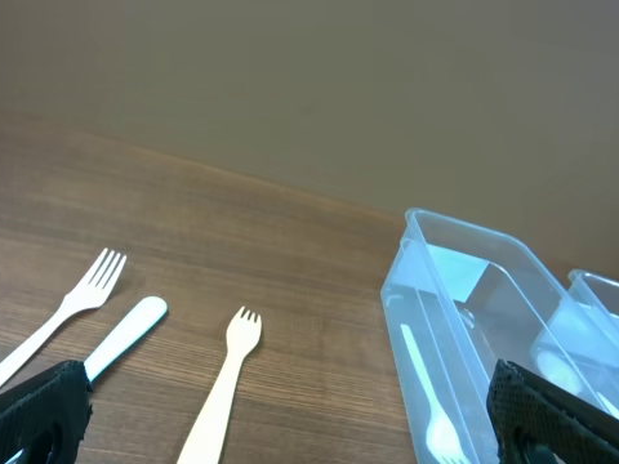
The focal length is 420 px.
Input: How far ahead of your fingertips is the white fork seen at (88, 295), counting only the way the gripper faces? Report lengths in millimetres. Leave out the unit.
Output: 203
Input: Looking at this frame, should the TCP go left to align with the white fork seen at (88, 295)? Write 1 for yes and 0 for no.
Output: 1
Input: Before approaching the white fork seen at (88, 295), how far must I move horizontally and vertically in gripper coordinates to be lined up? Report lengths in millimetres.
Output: left by 159 and down by 117
